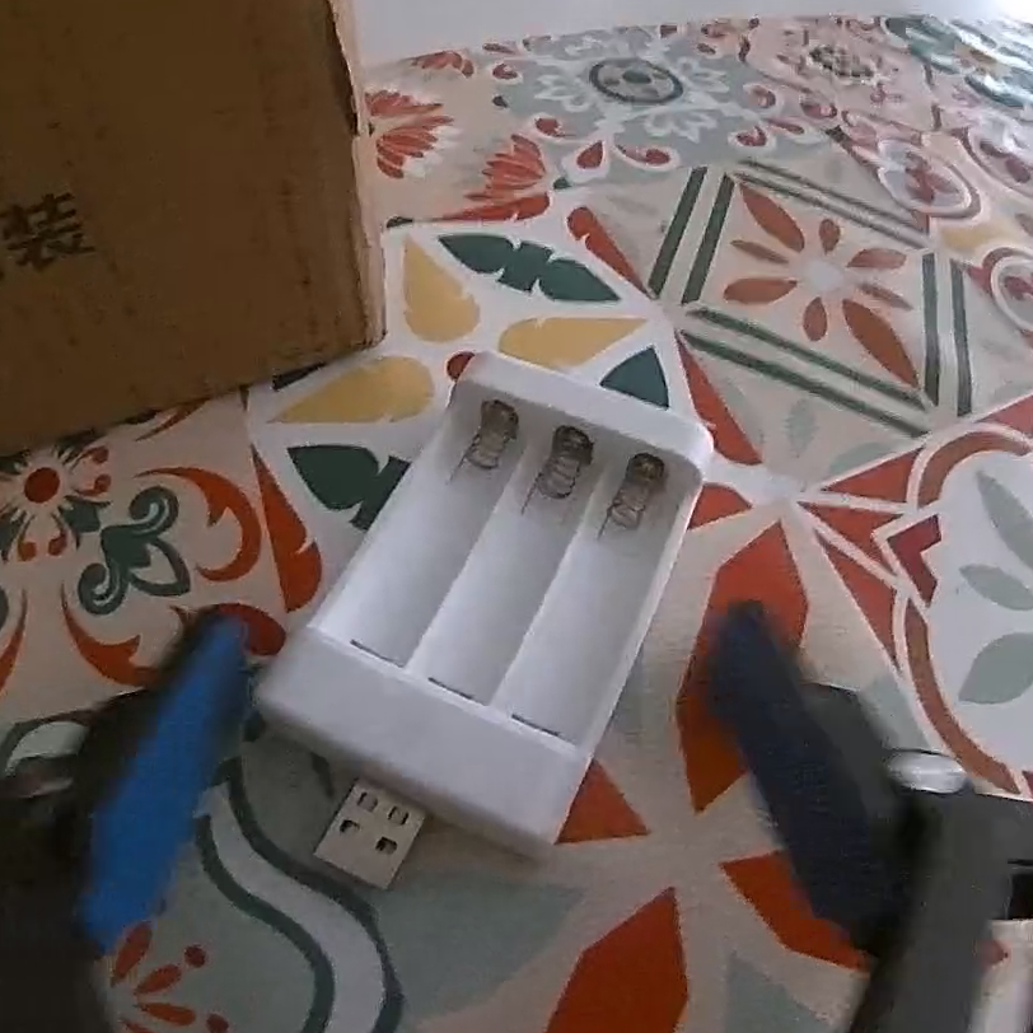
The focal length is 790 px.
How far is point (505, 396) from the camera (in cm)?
13.4
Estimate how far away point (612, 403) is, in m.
0.13
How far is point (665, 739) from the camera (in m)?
0.11
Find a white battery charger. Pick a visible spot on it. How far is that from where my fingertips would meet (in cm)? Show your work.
Where the fingertips would meet: pixel (481, 628), depth ≈ 12.9 cm
White battery charger: pixel (503, 606), depth ≈ 11.7 cm
Forward = object depth − fingertip depth = 11.7 − 12.9 = -1.2 cm
Right of the fingertips ≈ 0.3 cm
Down from the fingertips ≈ -0.7 cm
Distance = √(forward² + right² + down²) = √((-1.2)² + 0.3² + (-0.7)²) = 1.4 cm
